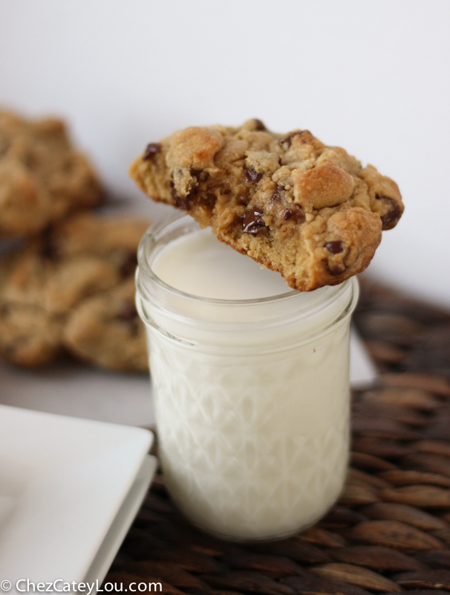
camera-to-blurred cookie in background at (108, 330) distance: 0.38 m
the glass mason jar at (248, 399) range from camera: 0.27 m
measured depth of the spot at (161, 94): 0.49 m
the jar rim at (156, 280) depth estimate: 0.27 m
